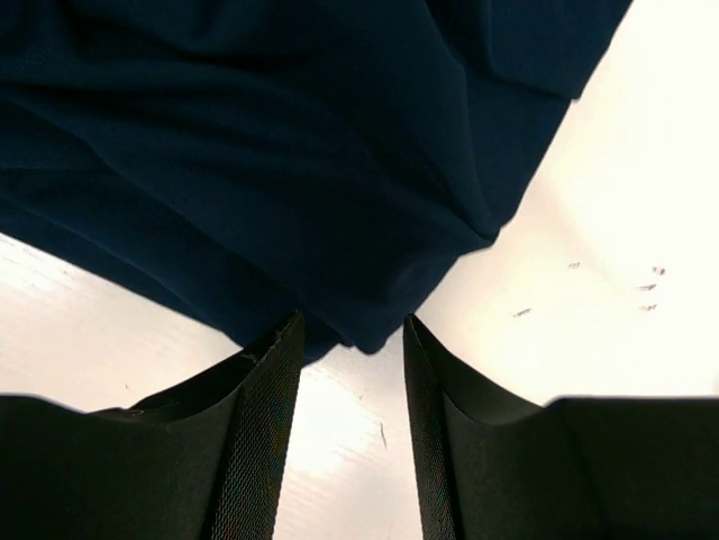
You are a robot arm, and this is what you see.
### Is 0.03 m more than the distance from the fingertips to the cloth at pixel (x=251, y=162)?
no

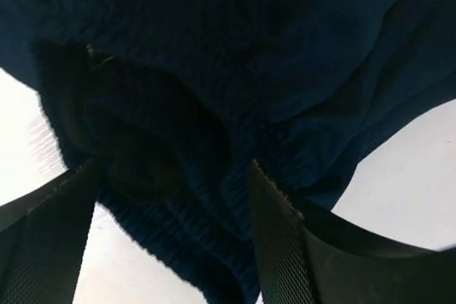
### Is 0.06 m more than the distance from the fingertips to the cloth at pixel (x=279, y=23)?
no

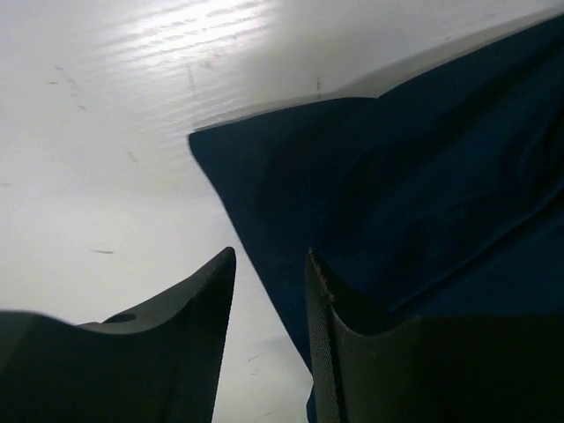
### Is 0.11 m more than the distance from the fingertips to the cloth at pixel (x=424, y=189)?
yes

